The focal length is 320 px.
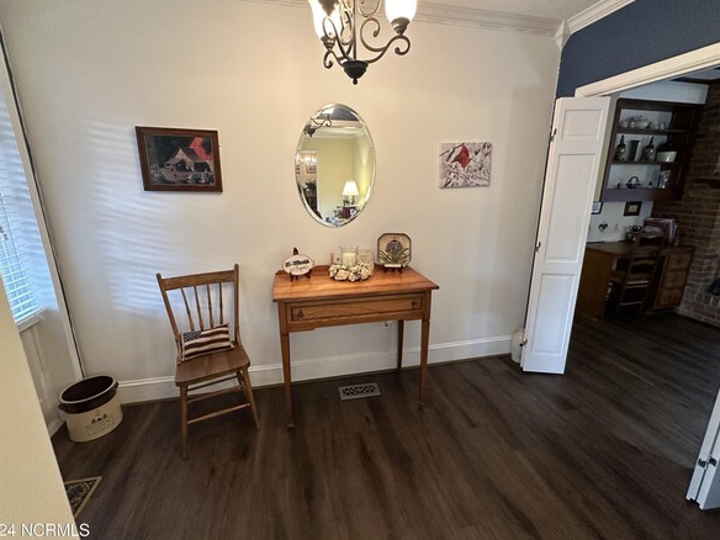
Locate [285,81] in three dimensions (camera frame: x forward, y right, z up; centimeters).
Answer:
(204, -49, 124)

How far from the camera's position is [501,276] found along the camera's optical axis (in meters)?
2.79

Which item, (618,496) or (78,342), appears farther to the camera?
(78,342)

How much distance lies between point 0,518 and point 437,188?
2.50 metres

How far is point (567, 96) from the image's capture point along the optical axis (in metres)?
2.42

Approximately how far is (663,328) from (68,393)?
5.42 m

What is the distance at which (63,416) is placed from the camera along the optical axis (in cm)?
207

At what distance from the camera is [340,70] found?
82.4 inches

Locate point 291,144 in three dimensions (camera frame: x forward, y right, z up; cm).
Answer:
(214, -47, 86)

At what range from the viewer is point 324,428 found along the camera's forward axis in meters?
2.10

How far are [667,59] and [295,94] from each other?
2223 millimetres

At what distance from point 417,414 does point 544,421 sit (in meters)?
0.86

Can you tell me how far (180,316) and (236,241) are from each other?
663 millimetres

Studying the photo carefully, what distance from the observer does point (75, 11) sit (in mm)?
1748

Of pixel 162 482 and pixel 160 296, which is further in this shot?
pixel 160 296

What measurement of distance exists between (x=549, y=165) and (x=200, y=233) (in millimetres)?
2583

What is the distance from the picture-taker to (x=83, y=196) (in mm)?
1964

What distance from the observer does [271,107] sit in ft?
6.76

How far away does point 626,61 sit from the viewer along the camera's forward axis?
2011 mm

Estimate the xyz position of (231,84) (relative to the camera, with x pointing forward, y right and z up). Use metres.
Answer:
(1.98, -0.82, 1.18)
